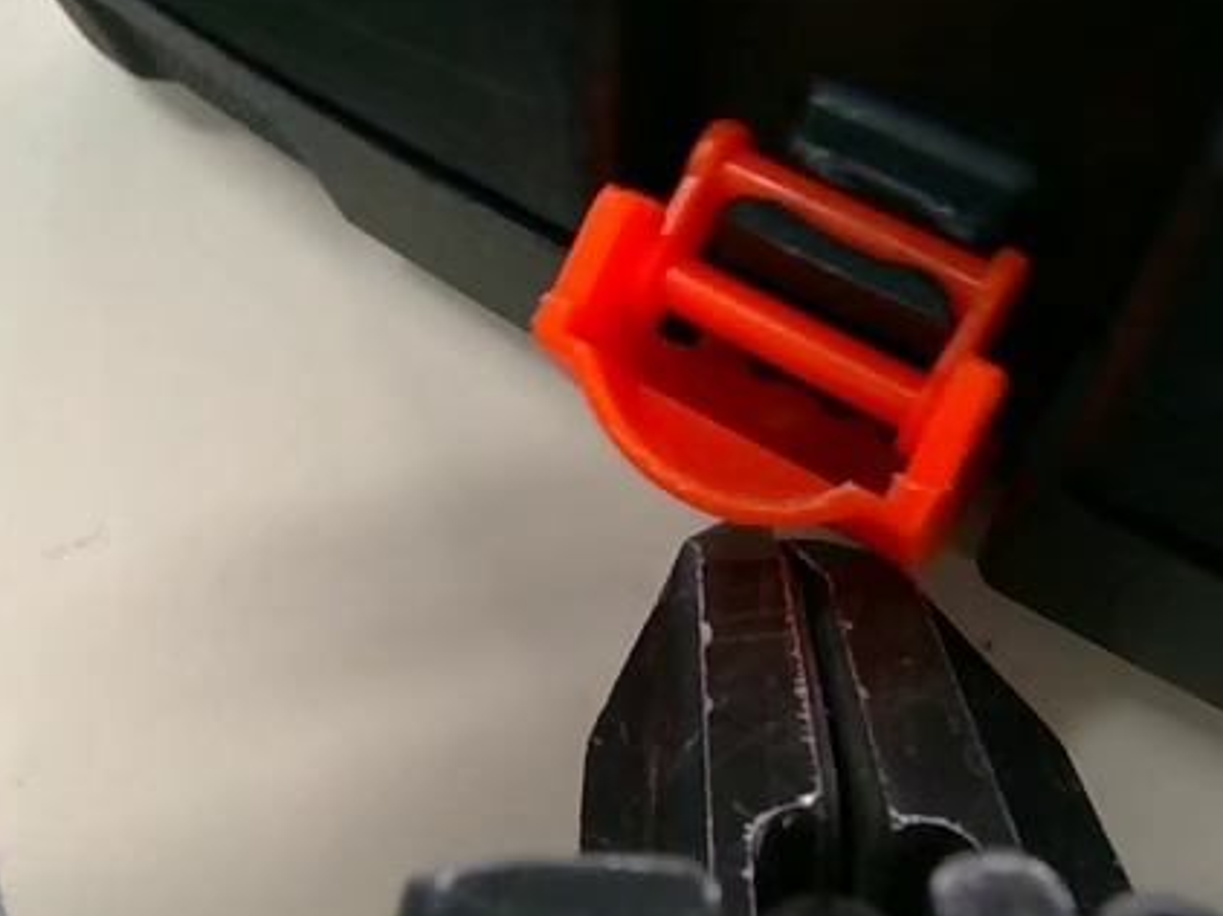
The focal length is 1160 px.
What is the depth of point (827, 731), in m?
0.067
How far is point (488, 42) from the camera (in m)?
0.076
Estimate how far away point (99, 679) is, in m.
0.108
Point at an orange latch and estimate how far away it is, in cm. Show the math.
Location: (754, 407)
Edges: (572, 249), (983, 437)
Size in pixels = sqrt((983 - 572)**2 + (437 - 249)**2) = 452 px
Physical size ~ 2.8 cm
Distance from the camera = focal length * physical size / size in pixels = 1160 * 2.8 / 452 = 7.2 cm
